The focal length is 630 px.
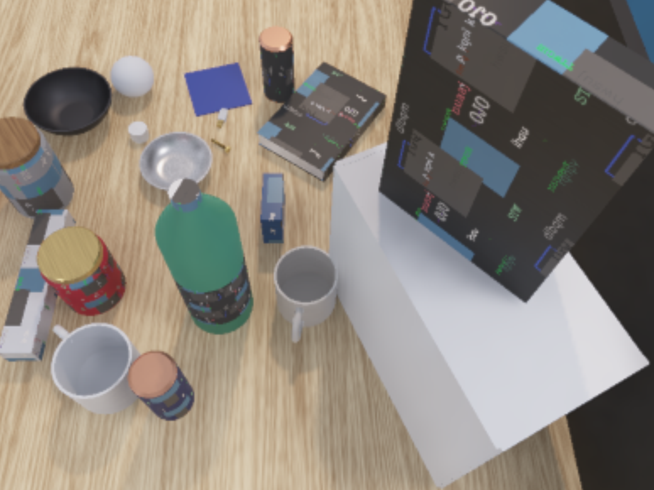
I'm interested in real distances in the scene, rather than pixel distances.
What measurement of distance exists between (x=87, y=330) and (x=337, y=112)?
497 mm

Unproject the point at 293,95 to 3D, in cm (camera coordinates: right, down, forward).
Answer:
(-5.6, -25.1, 104.3)

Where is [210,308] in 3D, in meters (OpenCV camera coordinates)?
(-0.143, 0.077, 0.803)

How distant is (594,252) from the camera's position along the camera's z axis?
738mm

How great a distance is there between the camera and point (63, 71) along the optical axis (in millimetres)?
1037

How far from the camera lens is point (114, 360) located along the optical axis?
34.36 inches

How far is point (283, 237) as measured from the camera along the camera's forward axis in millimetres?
939

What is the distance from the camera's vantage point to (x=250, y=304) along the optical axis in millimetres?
890

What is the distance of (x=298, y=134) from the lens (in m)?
1.008

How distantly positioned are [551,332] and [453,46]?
30.4 cm

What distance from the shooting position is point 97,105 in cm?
105.5

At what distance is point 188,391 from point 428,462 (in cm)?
31.0

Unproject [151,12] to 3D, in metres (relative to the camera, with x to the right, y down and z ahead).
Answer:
(-0.323, -0.429, 1.158)

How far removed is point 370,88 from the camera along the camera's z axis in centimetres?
105.4

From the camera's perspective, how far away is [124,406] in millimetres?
841
